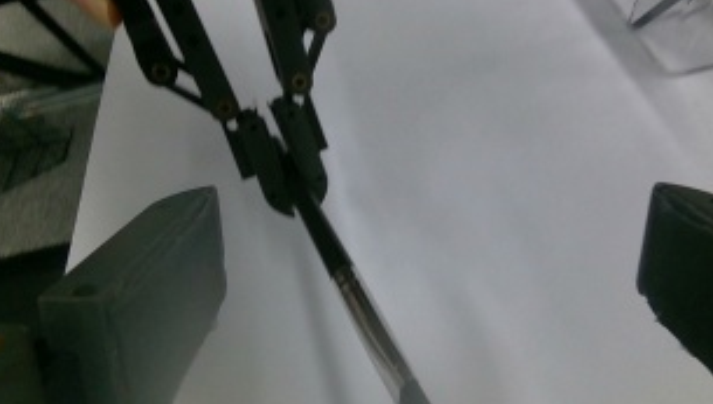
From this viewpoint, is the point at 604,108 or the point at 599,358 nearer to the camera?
the point at 599,358

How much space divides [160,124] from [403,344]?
189 millimetres

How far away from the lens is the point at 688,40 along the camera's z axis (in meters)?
0.232

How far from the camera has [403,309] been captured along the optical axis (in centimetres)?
21.2

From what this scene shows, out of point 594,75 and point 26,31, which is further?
point 26,31

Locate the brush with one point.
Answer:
(344, 274)

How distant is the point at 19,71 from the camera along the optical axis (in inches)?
52.23

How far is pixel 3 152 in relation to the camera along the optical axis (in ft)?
4.623

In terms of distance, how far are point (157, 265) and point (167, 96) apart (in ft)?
0.847

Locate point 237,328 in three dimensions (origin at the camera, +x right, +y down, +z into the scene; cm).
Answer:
(-5.0, 5.3, 22.1)

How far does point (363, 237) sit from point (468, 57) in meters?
0.123

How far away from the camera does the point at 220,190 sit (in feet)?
0.859

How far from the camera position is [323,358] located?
0.207 metres

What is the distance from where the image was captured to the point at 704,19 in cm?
22.0

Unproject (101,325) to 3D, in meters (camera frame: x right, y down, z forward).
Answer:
(-0.030, 0.015, 0.063)

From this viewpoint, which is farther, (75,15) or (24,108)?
(75,15)

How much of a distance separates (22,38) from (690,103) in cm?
188.3

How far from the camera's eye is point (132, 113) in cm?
30.5
